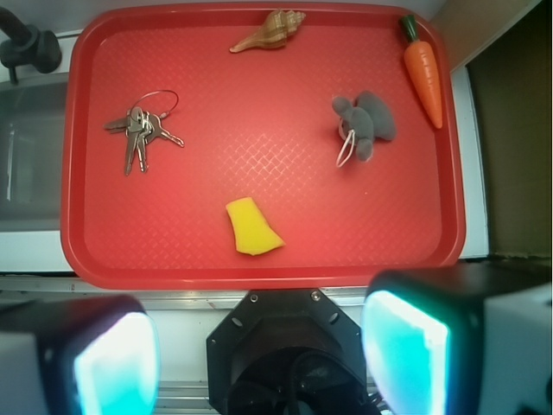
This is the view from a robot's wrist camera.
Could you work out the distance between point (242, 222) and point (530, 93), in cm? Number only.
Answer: 30.2
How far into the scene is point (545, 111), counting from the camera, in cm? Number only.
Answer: 22.9
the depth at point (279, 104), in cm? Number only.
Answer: 30.1
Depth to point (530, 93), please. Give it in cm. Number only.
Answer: 24.1
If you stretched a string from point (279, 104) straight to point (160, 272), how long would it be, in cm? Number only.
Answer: 21.3
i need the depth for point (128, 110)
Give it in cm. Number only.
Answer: 29.5
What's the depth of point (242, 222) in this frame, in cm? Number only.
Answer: 26.2
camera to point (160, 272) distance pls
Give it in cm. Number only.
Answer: 28.1
